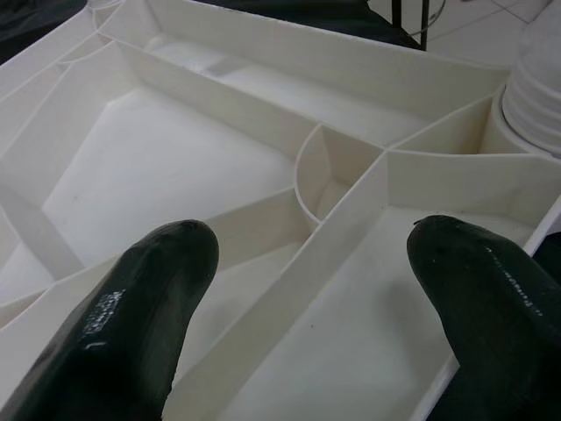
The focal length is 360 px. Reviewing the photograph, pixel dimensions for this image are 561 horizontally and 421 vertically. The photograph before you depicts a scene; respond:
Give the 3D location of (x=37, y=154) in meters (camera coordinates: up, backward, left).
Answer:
(0.033, -0.215, 0.148)

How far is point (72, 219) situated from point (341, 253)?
0.15 meters

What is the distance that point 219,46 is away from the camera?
0.848ft

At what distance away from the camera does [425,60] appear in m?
0.17

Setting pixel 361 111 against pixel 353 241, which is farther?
pixel 361 111

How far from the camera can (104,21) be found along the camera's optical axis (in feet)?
0.89

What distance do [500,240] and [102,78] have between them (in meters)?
0.27

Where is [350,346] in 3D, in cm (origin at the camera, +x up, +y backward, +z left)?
(-4.5, -11.8, -2.2)

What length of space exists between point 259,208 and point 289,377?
62mm

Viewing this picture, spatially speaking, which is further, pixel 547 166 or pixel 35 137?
pixel 35 137

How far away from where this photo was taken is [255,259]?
0.488ft

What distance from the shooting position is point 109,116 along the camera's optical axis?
250 millimetres

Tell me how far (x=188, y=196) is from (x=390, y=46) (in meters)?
0.12

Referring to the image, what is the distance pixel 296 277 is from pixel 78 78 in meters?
0.21

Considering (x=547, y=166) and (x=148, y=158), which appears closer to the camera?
(x=547, y=166)

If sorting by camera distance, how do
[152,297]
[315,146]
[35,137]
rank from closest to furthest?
[152,297] < [315,146] < [35,137]

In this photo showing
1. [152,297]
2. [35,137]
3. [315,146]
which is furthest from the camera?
[35,137]

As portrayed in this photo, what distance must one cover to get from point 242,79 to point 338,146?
10.8 centimetres

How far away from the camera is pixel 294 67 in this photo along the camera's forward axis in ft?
0.73

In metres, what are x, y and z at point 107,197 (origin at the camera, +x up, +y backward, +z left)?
(0.007, -0.202, 0.100)

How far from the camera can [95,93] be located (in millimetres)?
248

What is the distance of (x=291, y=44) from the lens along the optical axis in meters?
0.22

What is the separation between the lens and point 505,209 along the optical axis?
12.5 centimetres
